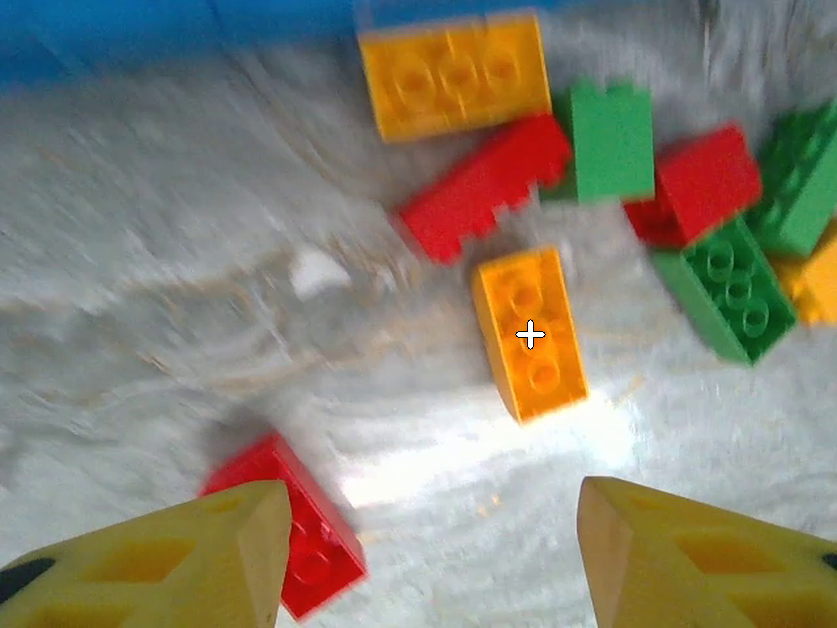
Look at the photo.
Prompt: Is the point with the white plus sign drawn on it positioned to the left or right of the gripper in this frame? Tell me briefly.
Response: Right, I think.

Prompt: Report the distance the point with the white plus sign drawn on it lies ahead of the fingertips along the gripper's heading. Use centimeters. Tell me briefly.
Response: It's 11cm.

